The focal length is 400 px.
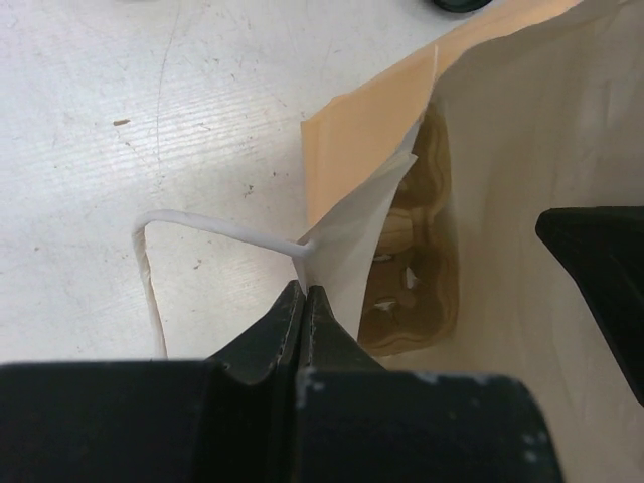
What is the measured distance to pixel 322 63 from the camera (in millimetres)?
334

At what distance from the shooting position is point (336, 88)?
34.1 centimetres

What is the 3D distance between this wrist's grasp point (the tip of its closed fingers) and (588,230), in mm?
102

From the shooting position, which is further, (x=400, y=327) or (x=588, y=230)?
(x=400, y=327)

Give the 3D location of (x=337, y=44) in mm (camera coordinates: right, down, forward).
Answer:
(15, -170, 333)

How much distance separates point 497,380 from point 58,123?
1.186 feet

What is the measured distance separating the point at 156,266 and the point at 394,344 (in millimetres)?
212

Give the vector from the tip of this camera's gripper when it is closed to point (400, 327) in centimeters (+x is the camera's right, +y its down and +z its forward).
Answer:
(7.0, 4.8, 16.7)

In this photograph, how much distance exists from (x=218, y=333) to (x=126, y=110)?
206 millimetres

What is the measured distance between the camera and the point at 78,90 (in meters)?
0.300

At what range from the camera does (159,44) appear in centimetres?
30.5

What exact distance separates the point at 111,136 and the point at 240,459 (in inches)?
12.83

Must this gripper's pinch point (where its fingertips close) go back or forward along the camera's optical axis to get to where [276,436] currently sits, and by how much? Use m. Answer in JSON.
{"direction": "back", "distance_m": 0.093}

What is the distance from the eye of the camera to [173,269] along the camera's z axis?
34.5 centimetres

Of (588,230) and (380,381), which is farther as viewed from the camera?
(588,230)

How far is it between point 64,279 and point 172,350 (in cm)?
10.9

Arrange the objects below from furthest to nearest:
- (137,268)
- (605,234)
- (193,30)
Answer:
(137,268)
(193,30)
(605,234)

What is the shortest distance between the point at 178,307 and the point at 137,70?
198mm

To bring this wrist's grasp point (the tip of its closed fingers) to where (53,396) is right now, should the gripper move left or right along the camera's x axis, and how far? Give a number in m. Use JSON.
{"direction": "left", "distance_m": 0.017}

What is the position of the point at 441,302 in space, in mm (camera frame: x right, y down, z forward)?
(94, 44, 306)

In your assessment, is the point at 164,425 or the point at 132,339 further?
the point at 132,339

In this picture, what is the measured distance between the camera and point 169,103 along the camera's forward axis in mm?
316

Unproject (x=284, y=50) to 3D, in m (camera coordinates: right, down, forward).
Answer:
(-0.030, -0.161, 0.325)

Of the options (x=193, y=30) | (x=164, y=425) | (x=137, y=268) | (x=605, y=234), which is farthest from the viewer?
(x=137, y=268)

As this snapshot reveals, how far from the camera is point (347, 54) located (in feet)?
1.105

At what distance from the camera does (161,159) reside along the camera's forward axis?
0.324 m

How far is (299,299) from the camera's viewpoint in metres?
0.122
